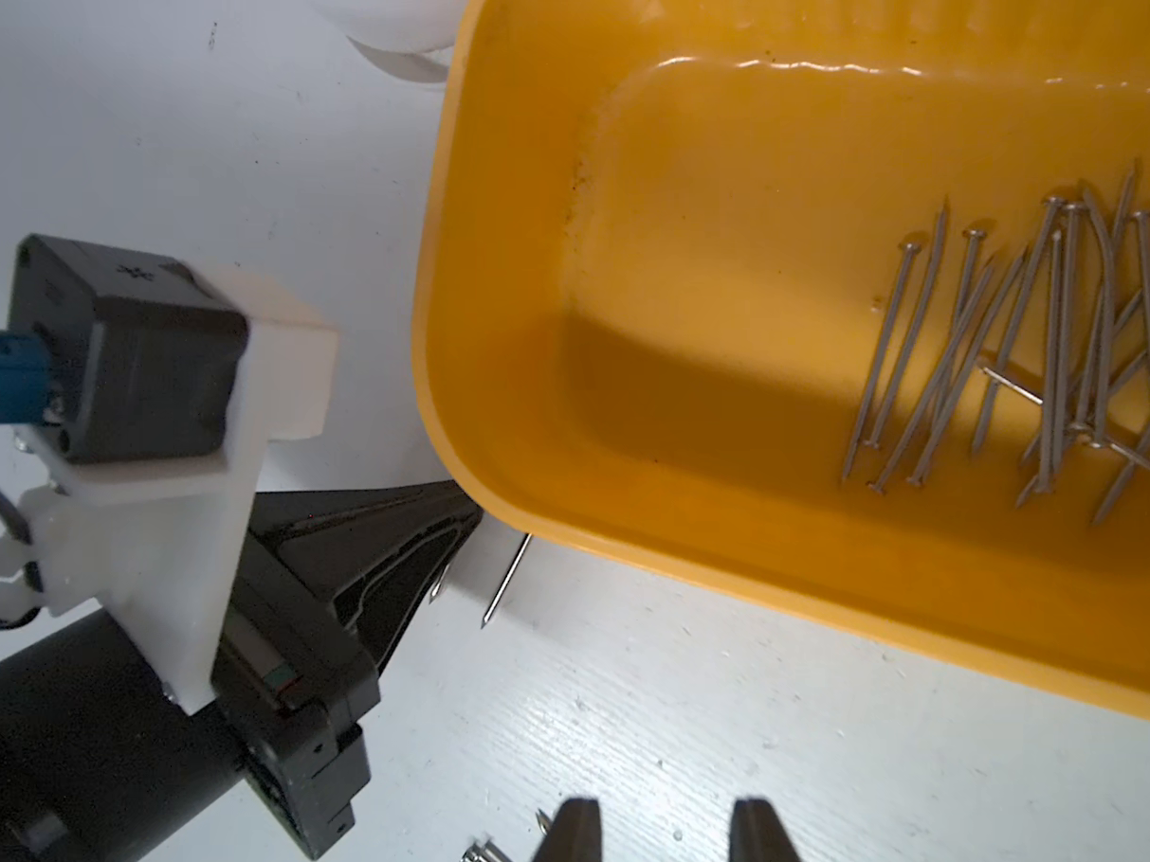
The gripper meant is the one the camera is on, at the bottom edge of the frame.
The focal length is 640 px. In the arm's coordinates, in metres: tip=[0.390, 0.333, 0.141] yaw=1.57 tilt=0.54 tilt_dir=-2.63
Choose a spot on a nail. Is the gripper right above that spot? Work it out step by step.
Nail: at (908, 246)
Going straight down, the gripper lands at: (770, 627)
Error right in the image ≈ 0.042 m
Error up in the image ≈ 0.115 m
Image right, in the arm's axes = (cos(yaw), sin(yaw)) = (cos(1.57), sin(1.57)) = (0.001, 1.000)
Image up, in the arm's axes = (-sin(yaw), cos(yaw)) = (-1.000, 0.001)
Move = error right × image right + error up × image up = 0.042 × (0.001, 1.000) + 0.115 × (-1.000, 0.001) = (-0.115, 0.042) m
New position = tip + move = (0.390, 0.333) + (-0.115, 0.042) = (0.275, 0.375) m
Distance to move = √((-0.115)² + 0.042²) = 0.122 m
Lined up (within 0.02 m)? 0.122 ≥ 0.02, so no
